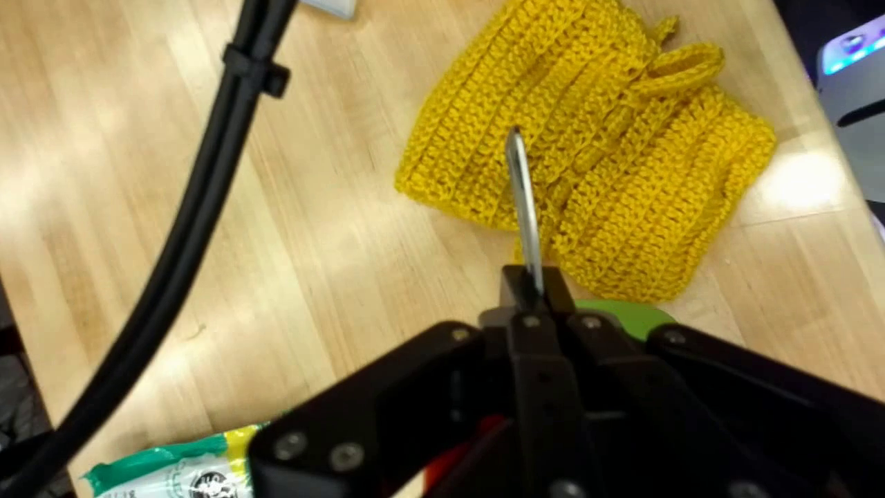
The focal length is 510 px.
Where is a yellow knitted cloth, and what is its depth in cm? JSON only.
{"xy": [650, 151], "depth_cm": 31.4}
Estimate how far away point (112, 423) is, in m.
0.390
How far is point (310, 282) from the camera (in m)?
0.365
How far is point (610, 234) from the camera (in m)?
0.316
